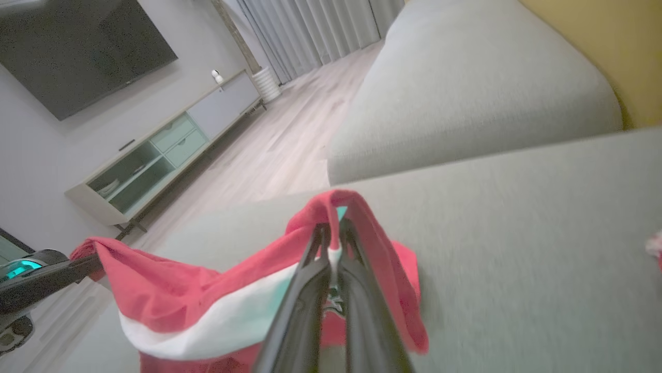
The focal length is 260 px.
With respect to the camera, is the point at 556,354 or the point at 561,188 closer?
the point at 556,354

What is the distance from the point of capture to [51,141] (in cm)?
172.9

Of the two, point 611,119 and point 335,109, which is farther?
point 335,109

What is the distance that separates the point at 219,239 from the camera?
480 mm

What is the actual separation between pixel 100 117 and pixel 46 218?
870mm

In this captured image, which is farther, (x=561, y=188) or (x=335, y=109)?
(x=335, y=109)

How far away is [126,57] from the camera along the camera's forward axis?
82.71 inches

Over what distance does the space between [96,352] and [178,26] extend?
3340 millimetres

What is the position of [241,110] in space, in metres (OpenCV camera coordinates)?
(-0.974, -1.051, 2.754)

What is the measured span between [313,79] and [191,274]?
347.8 cm

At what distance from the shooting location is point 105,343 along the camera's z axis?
0.417 metres

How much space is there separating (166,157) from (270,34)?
2.601 metres

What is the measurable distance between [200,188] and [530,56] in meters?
2.124

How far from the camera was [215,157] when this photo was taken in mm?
2524

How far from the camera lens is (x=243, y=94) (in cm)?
282.2

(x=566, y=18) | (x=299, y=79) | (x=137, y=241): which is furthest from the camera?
(x=299, y=79)

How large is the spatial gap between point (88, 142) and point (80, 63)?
1.947 feet

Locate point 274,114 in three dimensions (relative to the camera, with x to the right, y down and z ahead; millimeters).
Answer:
(-614, -1005, 2756)

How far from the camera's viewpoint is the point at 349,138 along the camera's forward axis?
62.2 cm

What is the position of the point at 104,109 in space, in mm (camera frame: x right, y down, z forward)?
(-1861, -805, 2024)

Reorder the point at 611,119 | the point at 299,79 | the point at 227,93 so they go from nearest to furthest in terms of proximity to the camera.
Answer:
the point at 611,119 < the point at 227,93 < the point at 299,79

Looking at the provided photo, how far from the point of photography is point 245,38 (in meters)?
3.406

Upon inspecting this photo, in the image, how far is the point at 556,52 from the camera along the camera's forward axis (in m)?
0.481
